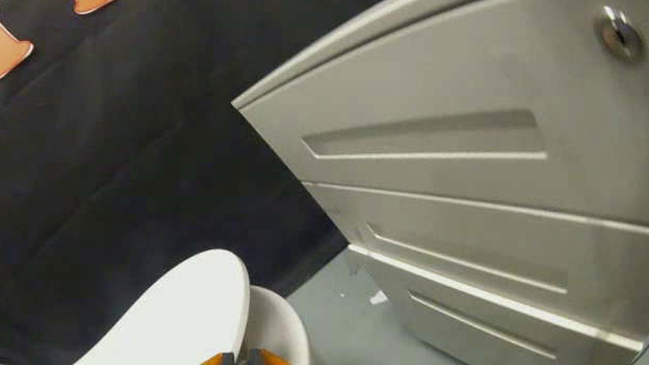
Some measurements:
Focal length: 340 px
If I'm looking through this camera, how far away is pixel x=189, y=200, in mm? 969 millimeters.
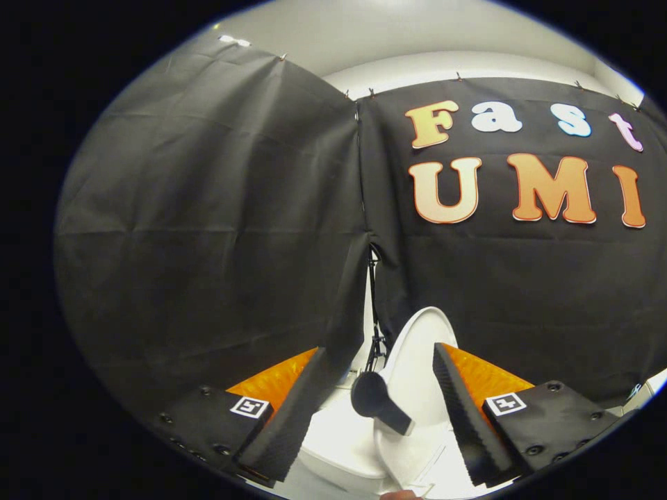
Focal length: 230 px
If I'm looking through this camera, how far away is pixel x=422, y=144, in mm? 992 millimeters.
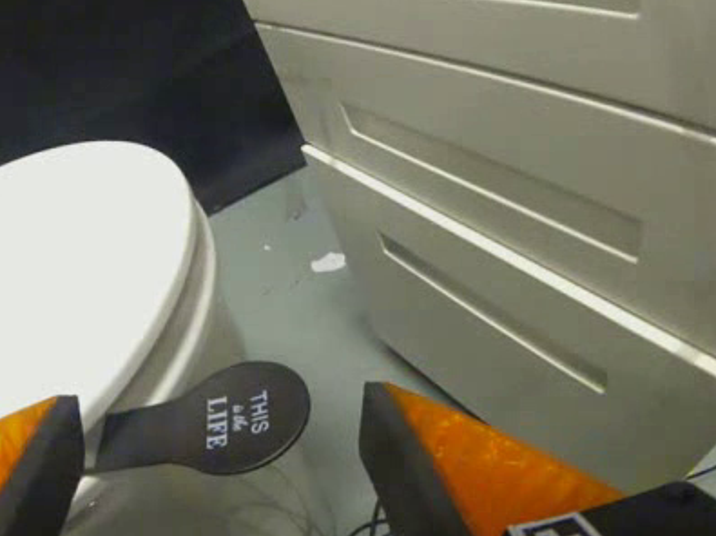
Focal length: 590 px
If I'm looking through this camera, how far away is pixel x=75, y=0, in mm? 850 millimeters.
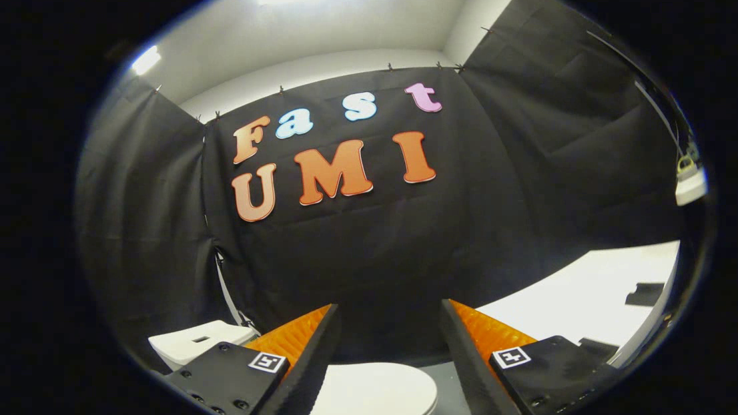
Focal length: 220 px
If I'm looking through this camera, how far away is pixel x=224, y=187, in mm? 1250 millimeters.
